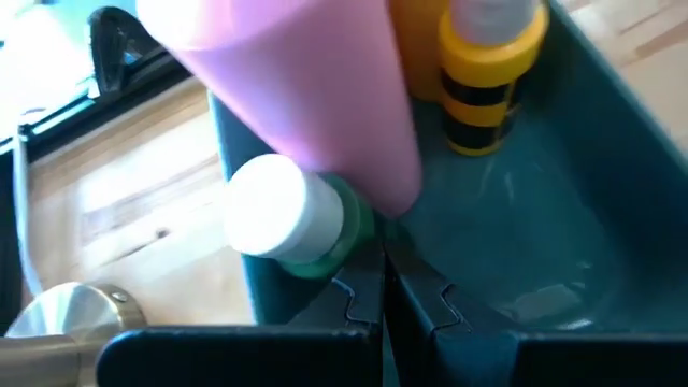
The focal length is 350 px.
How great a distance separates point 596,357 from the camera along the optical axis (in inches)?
1.38

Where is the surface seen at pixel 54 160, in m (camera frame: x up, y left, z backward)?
(0.028, 0.232, -0.273)

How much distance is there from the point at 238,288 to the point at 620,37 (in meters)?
0.247

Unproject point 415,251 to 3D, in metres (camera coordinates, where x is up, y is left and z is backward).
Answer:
(-0.027, -0.034, -0.173)

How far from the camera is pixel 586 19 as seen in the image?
19.0cm

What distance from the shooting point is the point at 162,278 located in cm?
21.1

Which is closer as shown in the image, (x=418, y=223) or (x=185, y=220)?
(x=418, y=223)

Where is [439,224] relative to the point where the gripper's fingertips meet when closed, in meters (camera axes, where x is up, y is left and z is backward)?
(0.005, -0.036, -0.064)

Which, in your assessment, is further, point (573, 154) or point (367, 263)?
point (573, 154)

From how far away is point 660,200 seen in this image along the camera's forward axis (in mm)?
120

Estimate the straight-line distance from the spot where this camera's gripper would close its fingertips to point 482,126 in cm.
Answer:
7.9

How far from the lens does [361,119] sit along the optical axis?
91 millimetres

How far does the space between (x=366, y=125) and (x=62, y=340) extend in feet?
0.674

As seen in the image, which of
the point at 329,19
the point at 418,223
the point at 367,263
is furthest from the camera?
the point at 418,223

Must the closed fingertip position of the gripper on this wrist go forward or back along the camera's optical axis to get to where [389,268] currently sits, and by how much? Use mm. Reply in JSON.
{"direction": "back", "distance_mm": 25}

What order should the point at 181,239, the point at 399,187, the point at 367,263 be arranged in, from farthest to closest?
1. the point at 181,239
2. the point at 399,187
3. the point at 367,263

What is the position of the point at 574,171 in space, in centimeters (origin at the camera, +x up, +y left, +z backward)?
(1.1, -10.5, -15.9)

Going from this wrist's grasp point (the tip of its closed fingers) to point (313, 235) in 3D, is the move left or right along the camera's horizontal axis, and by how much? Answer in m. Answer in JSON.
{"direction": "left", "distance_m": 0.018}

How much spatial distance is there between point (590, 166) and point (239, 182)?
5.73 inches

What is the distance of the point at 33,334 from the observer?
198mm

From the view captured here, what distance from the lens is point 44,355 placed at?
17.4 centimetres

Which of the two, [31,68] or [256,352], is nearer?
[256,352]

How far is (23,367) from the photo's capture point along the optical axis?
6.49 inches

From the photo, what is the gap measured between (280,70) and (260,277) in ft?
0.221

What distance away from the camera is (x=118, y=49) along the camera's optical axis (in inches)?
9.97

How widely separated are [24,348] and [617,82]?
284mm

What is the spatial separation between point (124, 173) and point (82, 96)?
0.072 metres
